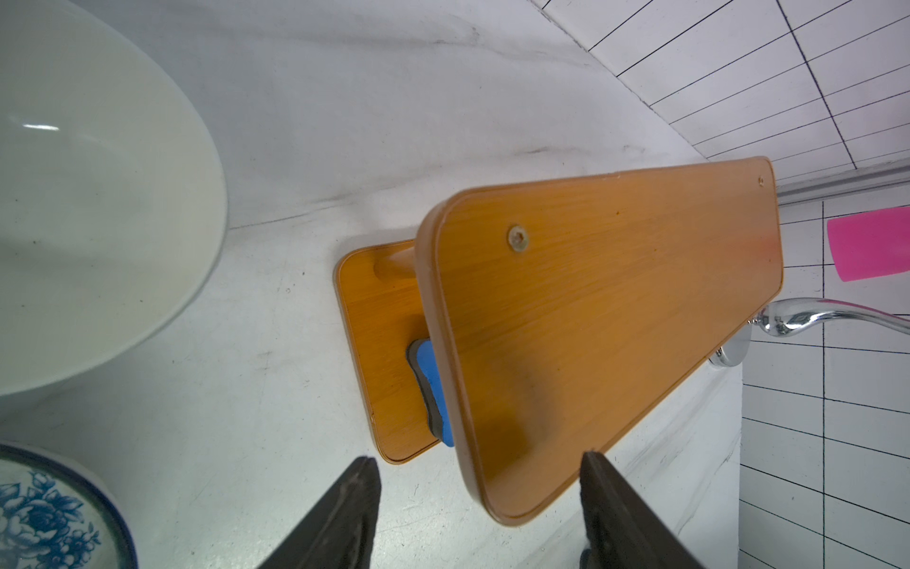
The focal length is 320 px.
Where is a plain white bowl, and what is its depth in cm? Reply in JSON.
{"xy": [97, 197], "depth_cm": 14.3}
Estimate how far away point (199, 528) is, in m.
0.162
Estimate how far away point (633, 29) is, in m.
0.347
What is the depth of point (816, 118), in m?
0.437
